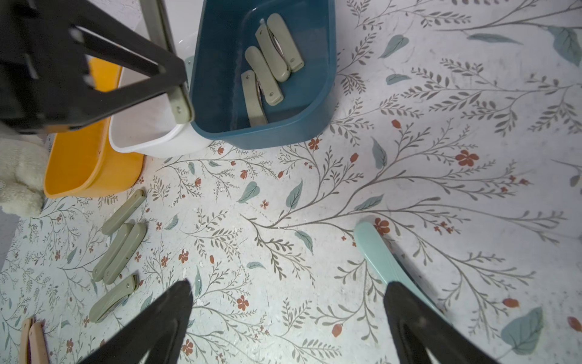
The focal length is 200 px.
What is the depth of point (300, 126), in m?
0.19
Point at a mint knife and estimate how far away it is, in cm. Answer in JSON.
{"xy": [378, 251], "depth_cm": 17.9}
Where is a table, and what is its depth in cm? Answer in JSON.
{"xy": [409, 142], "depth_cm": 19.7}
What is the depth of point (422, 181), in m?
0.18
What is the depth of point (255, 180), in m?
0.26
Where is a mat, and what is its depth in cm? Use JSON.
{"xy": [346, 195], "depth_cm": 20.8}
